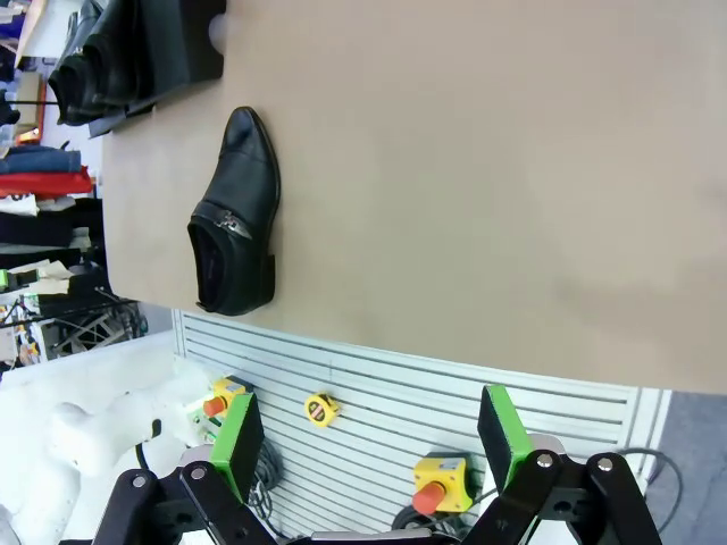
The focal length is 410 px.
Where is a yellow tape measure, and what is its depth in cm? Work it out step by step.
Position in the image: (322, 409)
Endpoints: (309, 397), (332, 420)
Span in pixels = √((332 - 309)² + (420 - 397)²) = 33 px
Actual span ≈ 5.8 cm
Depth = focal length · actual span / span in pixels = 410 · 5.8 / 33 = 72.1 cm
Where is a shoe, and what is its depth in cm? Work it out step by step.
Position in the image: (231, 226)
Endpoints: (195, 208), (275, 213)
Span in pixels = √((275 - 195)² + (213 - 208)²) = 80 px
Actual span ≈ 10.2 cm
Depth = focal length · actual span / span in pixels = 410 · 10.2 / 80 = 52.3 cm
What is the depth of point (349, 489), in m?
0.730
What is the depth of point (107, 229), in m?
0.864
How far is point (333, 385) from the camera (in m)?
0.708
